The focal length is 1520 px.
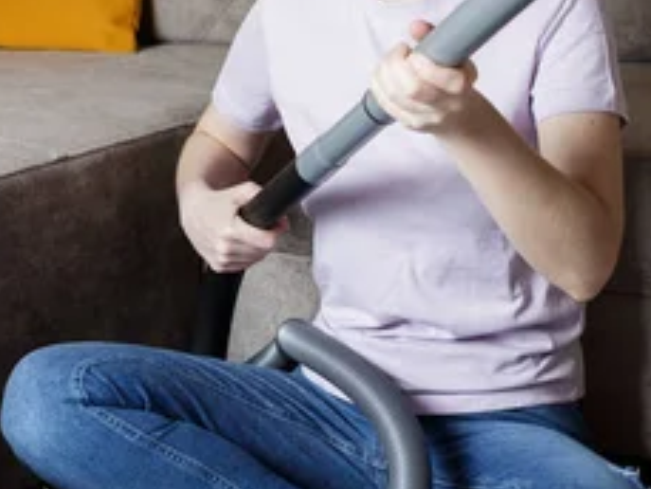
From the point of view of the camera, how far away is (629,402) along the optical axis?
1.75m

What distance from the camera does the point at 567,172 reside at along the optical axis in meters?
1.32

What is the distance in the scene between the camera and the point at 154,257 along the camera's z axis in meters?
1.83

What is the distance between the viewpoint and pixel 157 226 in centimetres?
183

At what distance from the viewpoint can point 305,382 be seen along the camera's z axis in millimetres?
1499

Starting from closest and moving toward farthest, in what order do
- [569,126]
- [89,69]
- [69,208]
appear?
[569,126], [69,208], [89,69]

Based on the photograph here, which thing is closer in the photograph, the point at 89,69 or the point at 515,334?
the point at 515,334

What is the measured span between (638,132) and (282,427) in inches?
24.3

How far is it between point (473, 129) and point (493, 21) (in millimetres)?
146

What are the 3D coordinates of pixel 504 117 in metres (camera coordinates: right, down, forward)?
(0.15, -0.11, 1.28)

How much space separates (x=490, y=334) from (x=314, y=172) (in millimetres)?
286

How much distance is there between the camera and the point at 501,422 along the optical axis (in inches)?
55.6

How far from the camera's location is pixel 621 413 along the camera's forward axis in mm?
1756

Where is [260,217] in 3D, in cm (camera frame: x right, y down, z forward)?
(-6, -2, 135)

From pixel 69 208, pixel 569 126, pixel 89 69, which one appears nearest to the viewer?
pixel 569 126

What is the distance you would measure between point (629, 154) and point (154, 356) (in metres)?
0.61

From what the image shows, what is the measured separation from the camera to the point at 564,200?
4.04 ft

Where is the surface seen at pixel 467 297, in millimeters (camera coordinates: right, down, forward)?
(133, 49, 1420)

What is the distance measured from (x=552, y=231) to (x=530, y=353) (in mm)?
224

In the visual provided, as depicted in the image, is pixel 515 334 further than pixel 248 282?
No

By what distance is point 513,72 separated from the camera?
1377mm

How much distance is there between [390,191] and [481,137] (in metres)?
0.30

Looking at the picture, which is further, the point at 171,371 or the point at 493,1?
the point at 171,371
